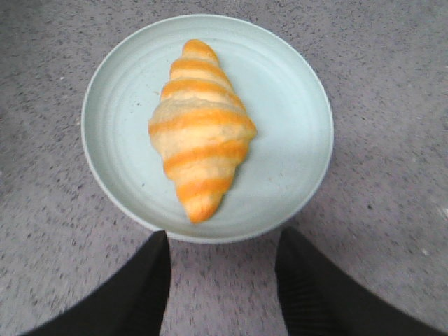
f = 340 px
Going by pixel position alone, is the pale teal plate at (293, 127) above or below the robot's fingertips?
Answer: above
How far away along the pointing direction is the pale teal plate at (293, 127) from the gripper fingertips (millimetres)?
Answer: 198 mm
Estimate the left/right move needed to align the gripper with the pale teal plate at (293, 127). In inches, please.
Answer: 2.4 in to the right
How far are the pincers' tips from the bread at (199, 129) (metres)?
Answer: 0.145 m
